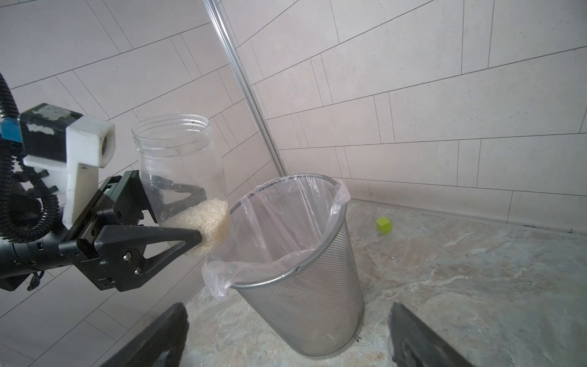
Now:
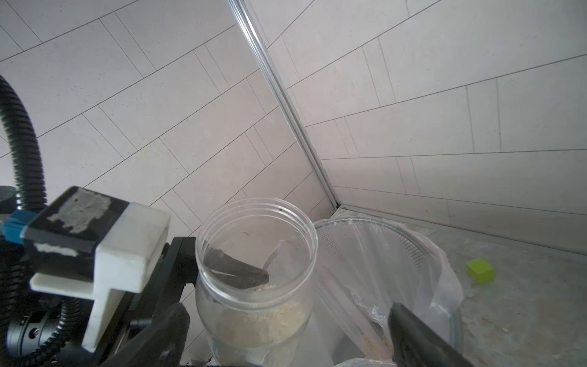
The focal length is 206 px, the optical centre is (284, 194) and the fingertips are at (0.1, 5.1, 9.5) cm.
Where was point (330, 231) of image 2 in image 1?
[281, 186]
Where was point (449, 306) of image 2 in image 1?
[340, 205]
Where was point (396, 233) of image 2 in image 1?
[322, 179]
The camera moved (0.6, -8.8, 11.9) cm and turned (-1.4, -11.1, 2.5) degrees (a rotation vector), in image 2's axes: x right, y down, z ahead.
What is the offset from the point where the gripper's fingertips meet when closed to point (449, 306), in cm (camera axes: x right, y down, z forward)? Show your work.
Match in image 1: (340, 205)
Lens distortion: small
With the camera's turn undone = (340, 205) rotated by (1.4, 11.1, -2.5) degrees = (386, 197)
Shift in y = 197 - 306 = -109 px
Pixels from centre = 197 - 194 = 3 px
Depth = (focal length * move down - pixels from centre * move ahead) / shift = (206 * (-8.8) - 3 * 11.9) / (-109) = (-1812.8 - 35.7) / (-109) = -1848.5 / (-109) = 17.0 cm
Right of the camera ~ 13.7 cm
Down from the camera ~ 8.7 cm
From the fingertips = (right, down, depth) - fingertips = (13.7, 8.7, 17.0) - (0.1, 5.1, 9.5) = (13.6, 3.6, 7.5) cm
Between the fingers? no
